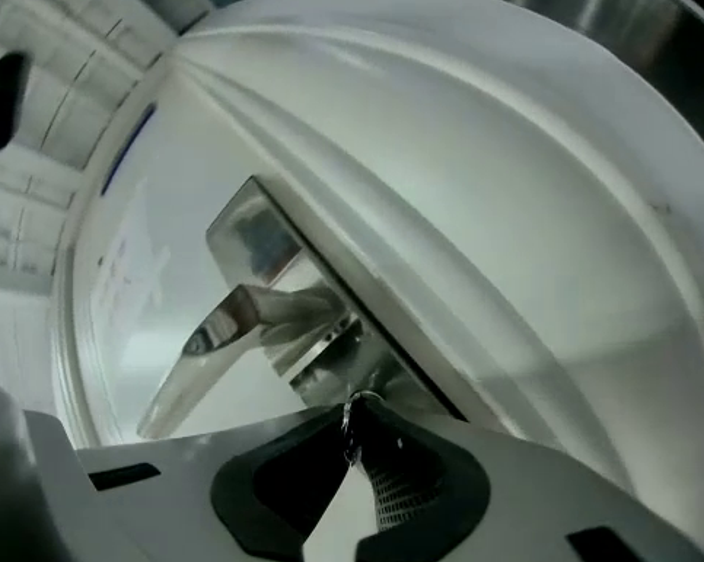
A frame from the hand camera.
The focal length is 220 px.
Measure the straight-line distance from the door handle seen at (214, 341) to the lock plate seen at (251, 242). I get 9.8 centimetres.
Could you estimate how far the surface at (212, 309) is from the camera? The surface at (212, 309) sits about 17.9 centimetres away.
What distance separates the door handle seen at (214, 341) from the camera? The depth is 8.5 centimetres.
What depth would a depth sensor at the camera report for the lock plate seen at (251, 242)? Depth: 16.3 centimetres.
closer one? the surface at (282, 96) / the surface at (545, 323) the surface at (545, 323)
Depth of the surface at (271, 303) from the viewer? Roughly 10.2 centimetres from the viewpoint.
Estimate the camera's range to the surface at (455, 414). The depth is 10.2 centimetres.
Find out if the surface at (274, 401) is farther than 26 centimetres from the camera no
